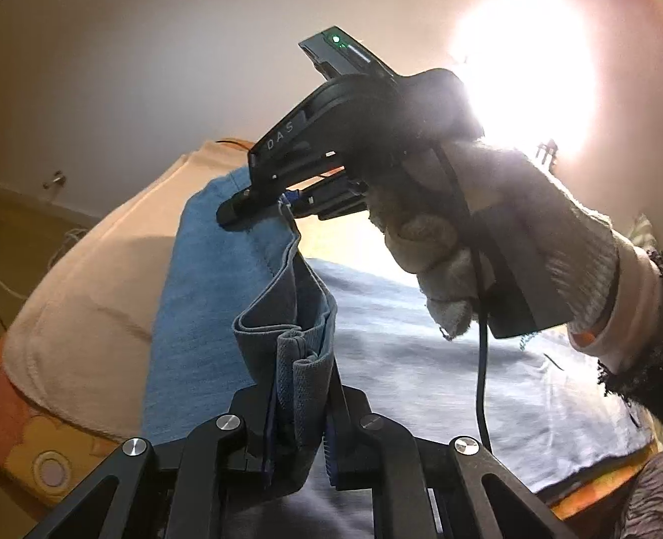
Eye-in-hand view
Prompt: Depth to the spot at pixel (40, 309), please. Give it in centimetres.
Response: 13cm

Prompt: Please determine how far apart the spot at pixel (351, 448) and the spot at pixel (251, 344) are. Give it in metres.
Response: 0.05m

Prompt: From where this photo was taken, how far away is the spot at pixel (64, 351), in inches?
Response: 5in

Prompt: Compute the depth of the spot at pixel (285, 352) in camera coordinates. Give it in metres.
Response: 0.09m

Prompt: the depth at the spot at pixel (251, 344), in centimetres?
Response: 10cm

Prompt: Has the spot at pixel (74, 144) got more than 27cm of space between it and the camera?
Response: Yes

